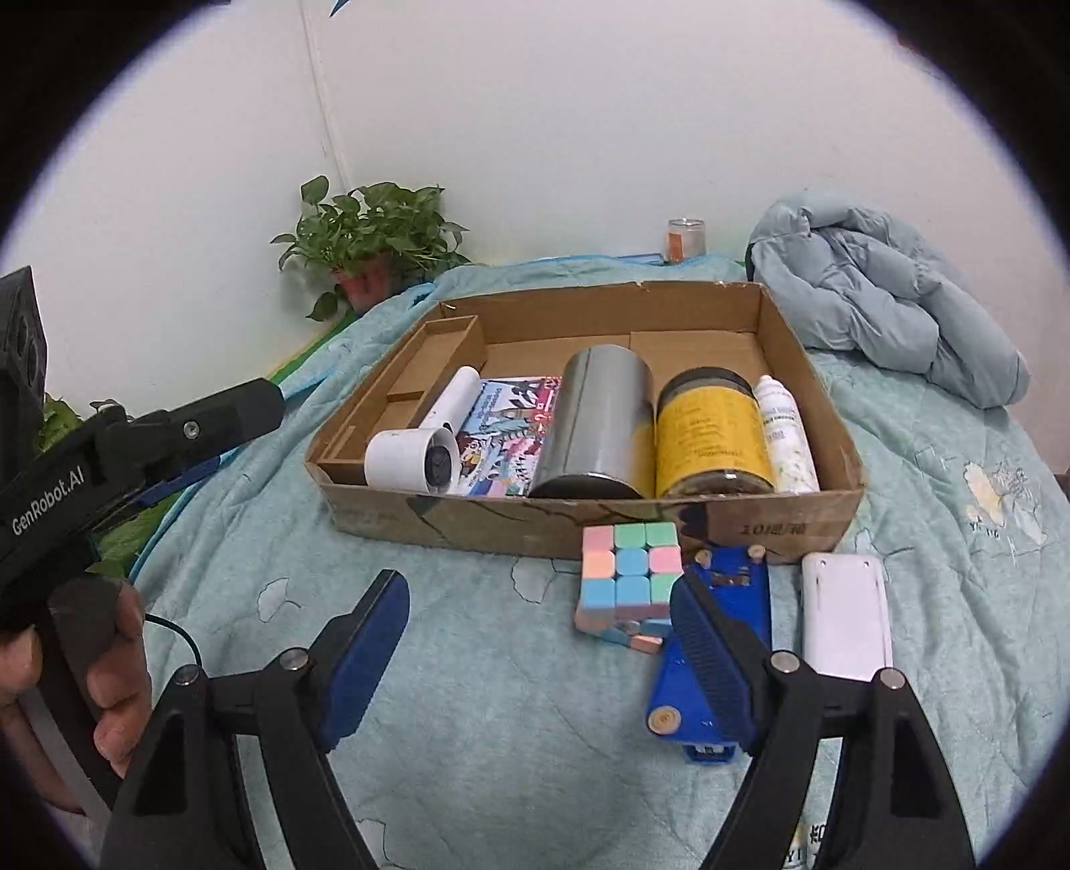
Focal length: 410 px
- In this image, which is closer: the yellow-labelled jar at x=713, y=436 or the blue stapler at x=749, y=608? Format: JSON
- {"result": "blue stapler"}
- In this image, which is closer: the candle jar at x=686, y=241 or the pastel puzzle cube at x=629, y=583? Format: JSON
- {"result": "pastel puzzle cube"}
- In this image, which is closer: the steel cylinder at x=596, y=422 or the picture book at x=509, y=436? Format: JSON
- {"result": "steel cylinder"}
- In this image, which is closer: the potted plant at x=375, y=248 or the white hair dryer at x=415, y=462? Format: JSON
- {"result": "white hair dryer"}
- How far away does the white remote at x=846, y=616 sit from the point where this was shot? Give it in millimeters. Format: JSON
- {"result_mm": 208}
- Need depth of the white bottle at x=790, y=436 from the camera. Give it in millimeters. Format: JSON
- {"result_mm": 292}
